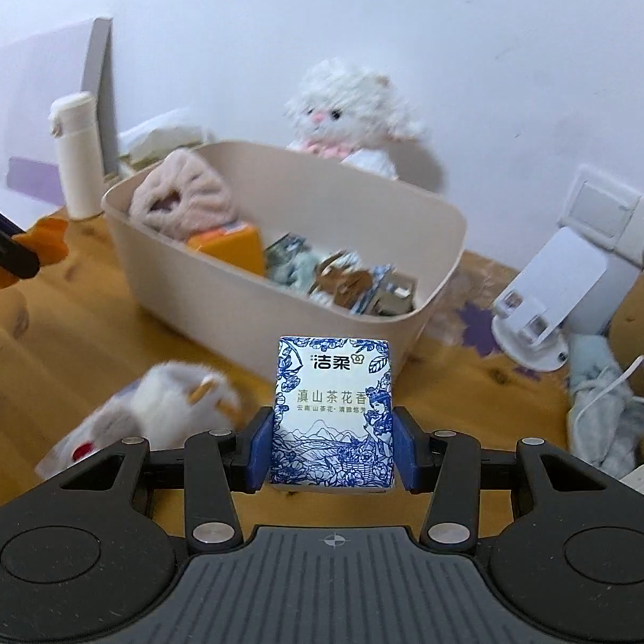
How wide is the blue tissue pack where the fingers would close on it?
Answer: My estimate is 0.037 m.
depth from camera for the blue tissue pack
Answer: Somewhere near 0.119 m.
depth of the lamb plush at pixel x=347, y=111
Answer: About 0.371 m from the camera.
